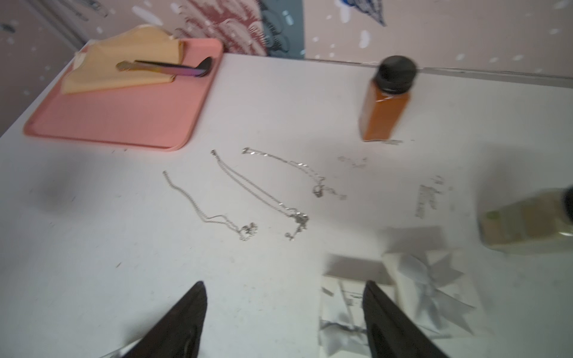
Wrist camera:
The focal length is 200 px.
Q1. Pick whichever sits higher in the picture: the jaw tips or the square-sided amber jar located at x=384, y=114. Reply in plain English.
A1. In the picture, the square-sided amber jar located at x=384, y=114 appears higher than the jaw tips.

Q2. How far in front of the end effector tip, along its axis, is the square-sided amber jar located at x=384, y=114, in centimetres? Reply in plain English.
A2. The approach depth from the fingertips to the square-sided amber jar located at x=384, y=114 is about 19.8cm.

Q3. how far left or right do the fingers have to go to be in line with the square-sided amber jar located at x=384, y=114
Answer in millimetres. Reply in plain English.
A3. The left/right gap between the gripper fingers and the square-sided amber jar located at x=384, y=114 measures 124mm right.

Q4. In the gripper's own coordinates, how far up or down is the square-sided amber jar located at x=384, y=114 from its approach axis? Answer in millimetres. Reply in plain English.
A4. In the gripper's own frame, the vertical correction needed to align with the square-sided amber jar located at x=384, y=114 is 40mm up.

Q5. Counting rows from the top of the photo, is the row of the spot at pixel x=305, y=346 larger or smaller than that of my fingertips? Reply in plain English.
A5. The row number is larger for the spot at pixel x=305, y=346.

